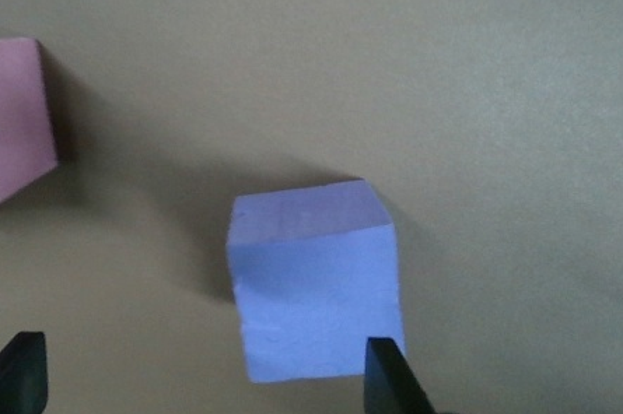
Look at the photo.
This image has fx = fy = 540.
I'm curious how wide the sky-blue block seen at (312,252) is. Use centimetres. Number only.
5.6

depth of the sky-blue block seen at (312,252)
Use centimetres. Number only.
18.6

